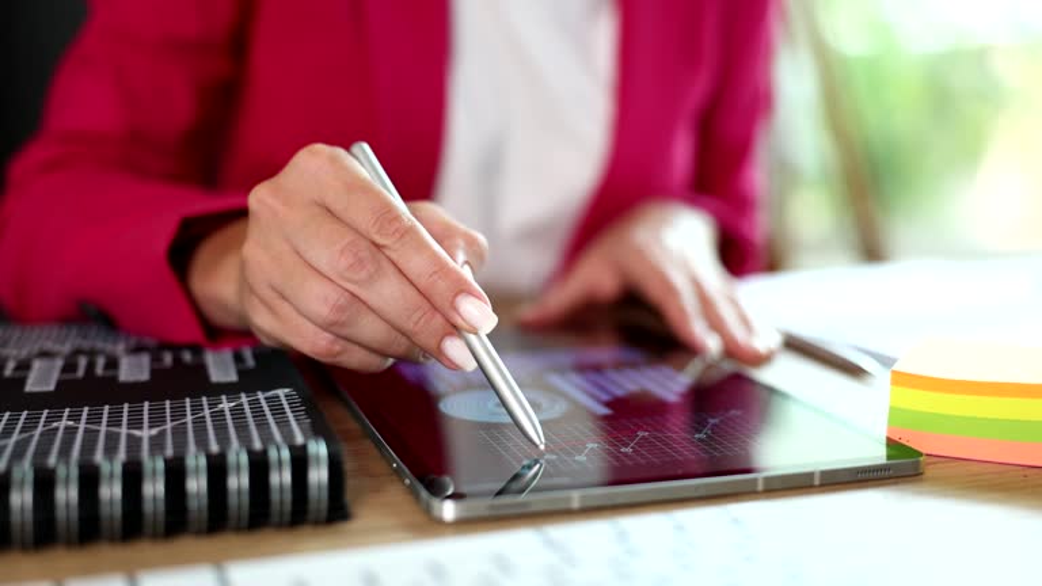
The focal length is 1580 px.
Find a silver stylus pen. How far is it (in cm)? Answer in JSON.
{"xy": [472, 341], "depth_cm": 60.2}
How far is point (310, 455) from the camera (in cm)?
52.8
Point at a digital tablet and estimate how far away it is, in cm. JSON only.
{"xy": [605, 430], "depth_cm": 61.7}
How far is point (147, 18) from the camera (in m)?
0.893
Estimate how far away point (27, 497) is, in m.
0.501
